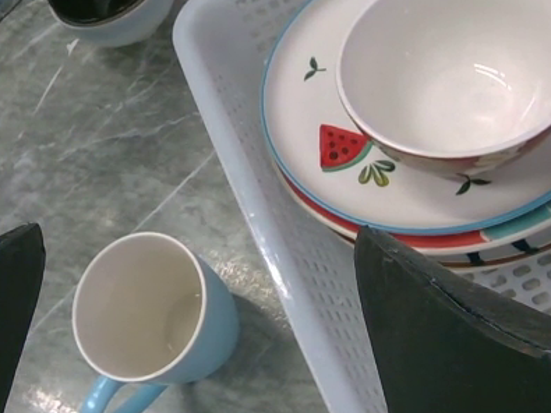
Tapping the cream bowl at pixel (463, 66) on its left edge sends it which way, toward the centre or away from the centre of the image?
away from the centre

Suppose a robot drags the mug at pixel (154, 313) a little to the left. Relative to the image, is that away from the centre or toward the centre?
away from the centre

